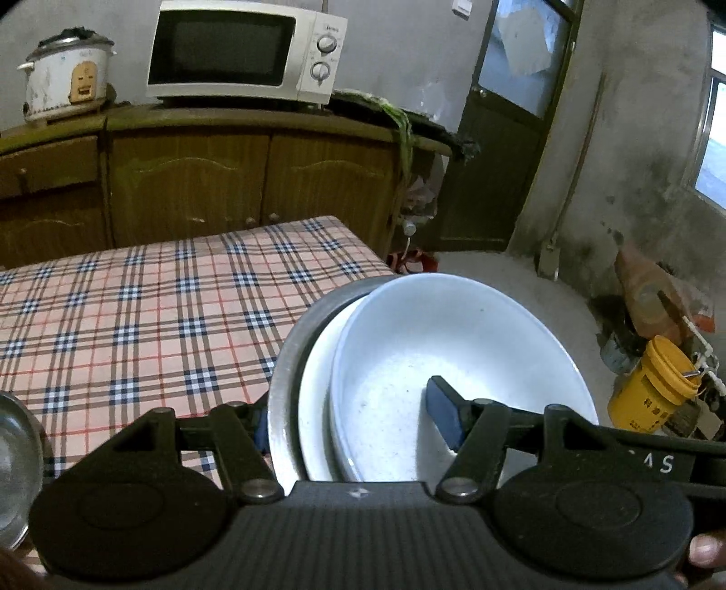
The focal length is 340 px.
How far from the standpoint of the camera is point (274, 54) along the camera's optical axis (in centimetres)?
61.3

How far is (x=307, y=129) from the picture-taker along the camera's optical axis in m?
0.707

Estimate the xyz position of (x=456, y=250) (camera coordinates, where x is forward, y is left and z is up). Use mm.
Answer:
(2082, -603, 379)

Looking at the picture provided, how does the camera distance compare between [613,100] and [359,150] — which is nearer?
[359,150]

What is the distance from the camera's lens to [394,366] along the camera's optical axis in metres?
0.158

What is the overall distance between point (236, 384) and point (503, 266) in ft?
6.906

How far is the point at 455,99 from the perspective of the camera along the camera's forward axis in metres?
1.332

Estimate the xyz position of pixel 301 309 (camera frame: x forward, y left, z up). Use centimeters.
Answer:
(53.1, 9.6, 0.0)

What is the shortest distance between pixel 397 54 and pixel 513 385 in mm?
1413

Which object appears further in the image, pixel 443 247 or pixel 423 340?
pixel 443 247

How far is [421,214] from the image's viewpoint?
1.193 m

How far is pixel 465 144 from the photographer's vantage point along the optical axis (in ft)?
3.229

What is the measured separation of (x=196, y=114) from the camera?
1.893 ft

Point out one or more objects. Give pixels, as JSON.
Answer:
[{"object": "yellow bucket", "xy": [654, 386]}]

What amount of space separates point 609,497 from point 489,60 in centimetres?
193.9

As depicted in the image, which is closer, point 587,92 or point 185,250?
point 185,250

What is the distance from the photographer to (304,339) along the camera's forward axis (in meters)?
0.122

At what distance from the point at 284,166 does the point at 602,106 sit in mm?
2324
